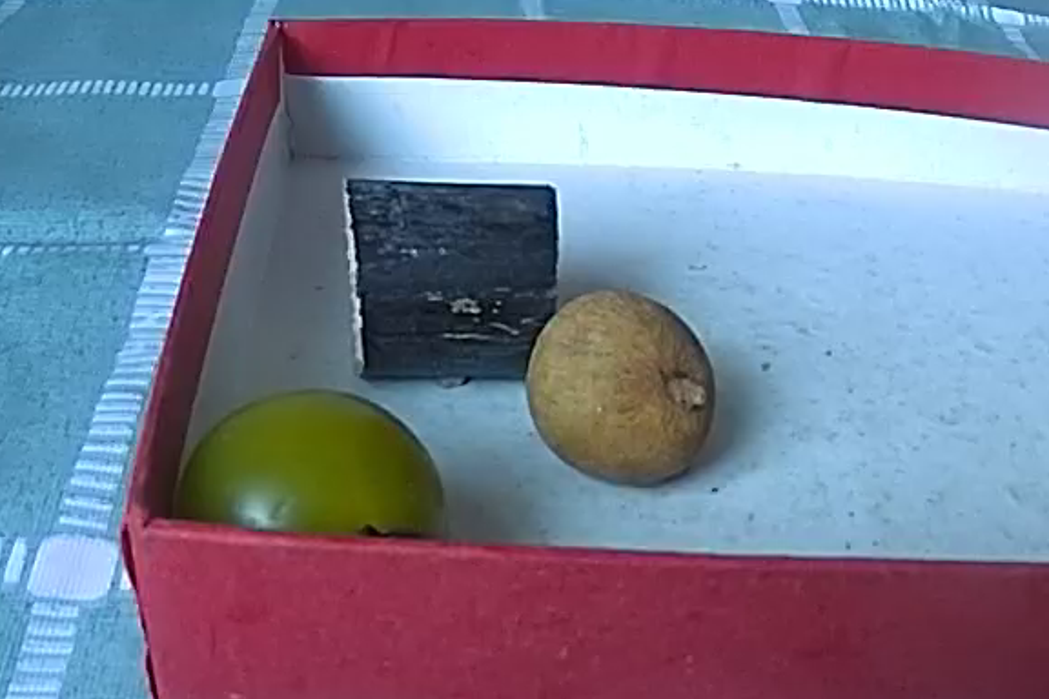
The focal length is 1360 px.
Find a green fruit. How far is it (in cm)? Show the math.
Location: (295, 463)
Edges: (187, 459), (433, 465)
Span in the image = sqrt((433 - 187)**2 + (465 - 459)**2) = 246 px
Physical span ~ 3.1 cm
Depth = focal length * physical span / span in the image = 1360 * 3.1 / 246 = 17.1 cm
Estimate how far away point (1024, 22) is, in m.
0.449
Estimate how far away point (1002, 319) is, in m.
0.263
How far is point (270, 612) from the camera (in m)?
0.160
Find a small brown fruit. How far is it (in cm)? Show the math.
Location: (620, 388)
Edges: (531, 362), (711, 413)
Span in the image = sqrt((711 - 531)**2 + (413 - 362)**2) = 187 px
Physical span ~ 2.9 cm
Depth = focal length * physical span / span in the image = 1360 * 2.9 / 187 = 21.1 cm
